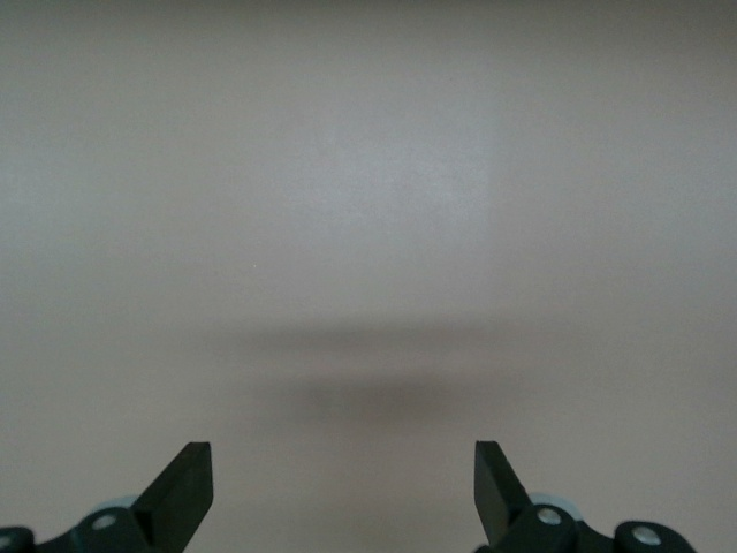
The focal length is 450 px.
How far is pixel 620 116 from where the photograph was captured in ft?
1.62

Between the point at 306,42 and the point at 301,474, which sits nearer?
the point at 306,42

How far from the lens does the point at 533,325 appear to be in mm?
518

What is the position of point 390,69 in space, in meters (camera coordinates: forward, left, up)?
(0.497, -0.021, 0.237)

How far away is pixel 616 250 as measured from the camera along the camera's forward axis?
50.8 cm

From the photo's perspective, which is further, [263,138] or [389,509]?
[389,509]

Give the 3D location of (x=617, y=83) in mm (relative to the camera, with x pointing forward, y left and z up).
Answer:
(492, -274, 220)

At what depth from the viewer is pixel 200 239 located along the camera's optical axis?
0.52 meters

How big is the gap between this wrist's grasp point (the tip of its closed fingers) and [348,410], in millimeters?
379

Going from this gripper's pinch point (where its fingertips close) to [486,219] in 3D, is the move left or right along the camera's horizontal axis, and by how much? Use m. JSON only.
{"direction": "right", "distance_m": 0.141}

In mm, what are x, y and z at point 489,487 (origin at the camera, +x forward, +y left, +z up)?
(129, -34, -60)

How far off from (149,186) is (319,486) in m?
0.41

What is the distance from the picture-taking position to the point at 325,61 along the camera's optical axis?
1.633 ft

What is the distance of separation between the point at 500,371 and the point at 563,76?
341 mm

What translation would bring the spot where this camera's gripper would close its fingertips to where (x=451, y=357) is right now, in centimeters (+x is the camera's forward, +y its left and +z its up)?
(35.9, -10.4, -2.7)

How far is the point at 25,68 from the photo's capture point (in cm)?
50.6

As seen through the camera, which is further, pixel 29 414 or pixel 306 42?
pixel 29 414

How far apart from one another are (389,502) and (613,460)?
27.3 centimetres

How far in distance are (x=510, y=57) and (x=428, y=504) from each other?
1.735 feet

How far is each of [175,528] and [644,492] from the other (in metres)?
0.59

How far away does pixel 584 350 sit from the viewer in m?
0.52

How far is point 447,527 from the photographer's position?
54.1 cm

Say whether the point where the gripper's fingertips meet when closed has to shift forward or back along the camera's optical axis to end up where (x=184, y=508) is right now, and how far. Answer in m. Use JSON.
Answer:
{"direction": "back", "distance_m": 0.036}

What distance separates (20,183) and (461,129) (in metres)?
0.52

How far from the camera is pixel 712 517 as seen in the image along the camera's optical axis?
1.745 ft
